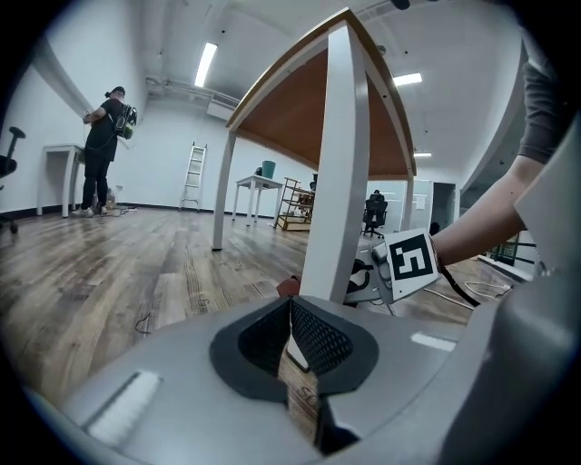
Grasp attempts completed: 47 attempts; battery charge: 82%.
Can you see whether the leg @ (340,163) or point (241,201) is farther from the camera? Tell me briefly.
Point (241,201), by depth.
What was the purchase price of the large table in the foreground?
The purchase price of the table cannot be determined from the photo.
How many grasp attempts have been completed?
47 attempts.
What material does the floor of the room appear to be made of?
The floor appears to be made of wood or wood-look planks.
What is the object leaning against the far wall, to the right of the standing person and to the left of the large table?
A ladder.
